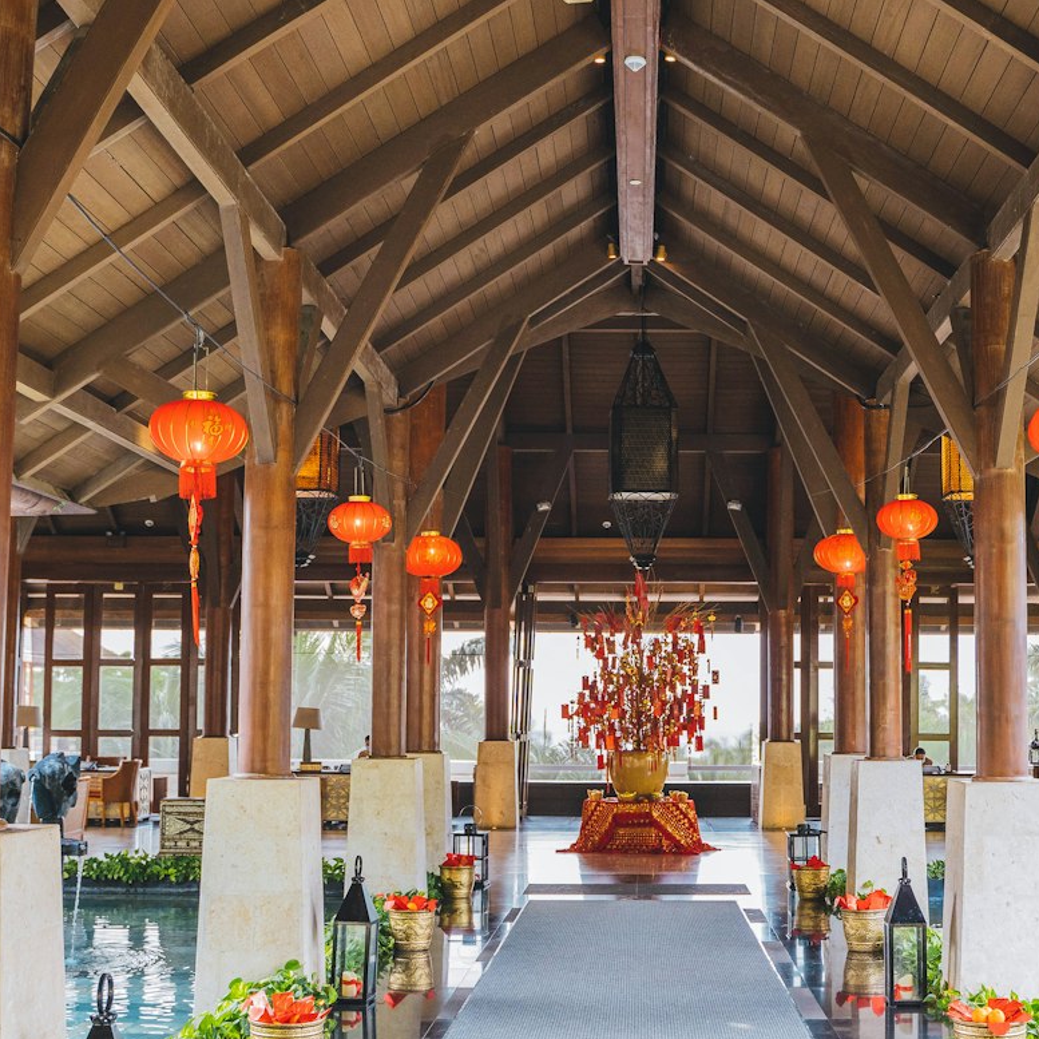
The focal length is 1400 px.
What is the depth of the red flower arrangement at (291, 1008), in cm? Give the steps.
Edge pixels: (246, 1008), (326, 1011)
Actual size ≈ 31.5 cm
Apparent size = sqrt((326 - 246)^2 + (1011 - 1008)^2) = 80 px
Depth = focal length * actual size / apparent size = 1400 * 31.5 / 80 = 551.2 cm
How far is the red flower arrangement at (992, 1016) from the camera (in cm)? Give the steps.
Edge pixels: (946, 1012), (1028, 1019)
Actual size ≈ 32.6 cm
Apparent size = sqrt((1028 - 946)^2 + (1019 - 1012)^2) = 82 px
Depth = focal length * actual size / apparent size = 1400 * 32.6 / 82 = 556.6 cm
